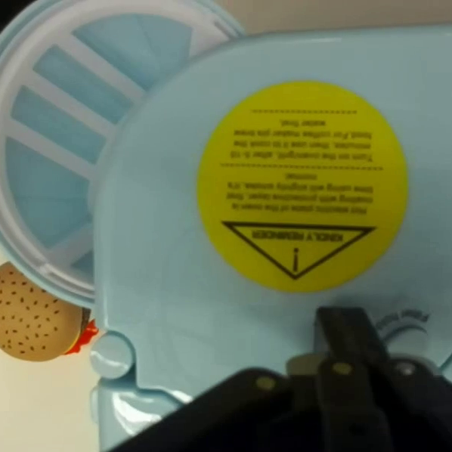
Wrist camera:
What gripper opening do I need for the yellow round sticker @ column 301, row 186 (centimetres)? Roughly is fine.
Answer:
Around 7 centimetres
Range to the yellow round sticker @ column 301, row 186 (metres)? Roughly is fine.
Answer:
Around 0.17 metres
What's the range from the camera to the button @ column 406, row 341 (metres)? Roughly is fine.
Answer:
Around 0.17 metres
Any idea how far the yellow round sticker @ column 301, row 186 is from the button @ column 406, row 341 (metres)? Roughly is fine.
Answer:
Around 0.06 metres
